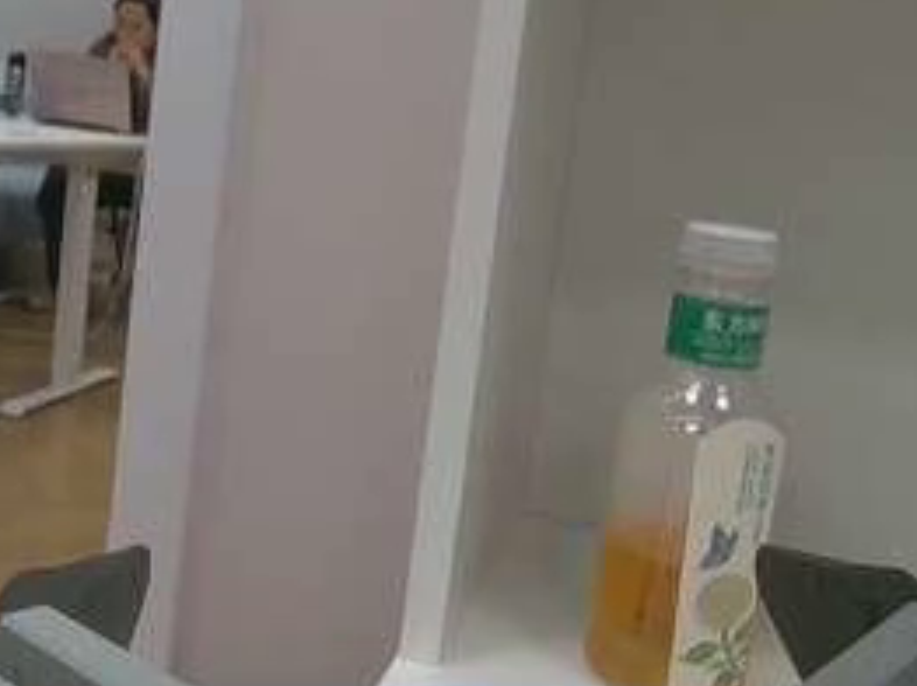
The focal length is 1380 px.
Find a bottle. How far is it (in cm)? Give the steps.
Position in the image: (680, 624)
Opposite edges: (619, 461), (783, 456)
Span in pixels = √((783 − 619)² + (461 − 456)²) = 164 px
Actual span ≈ 6.8 cm
Distance = focal length × actual span / span in pixels = 1380 × 6.8 / 164 = 57.2 cm
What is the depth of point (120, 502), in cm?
88.5
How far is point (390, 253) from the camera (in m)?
0.846
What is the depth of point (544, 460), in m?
0.819
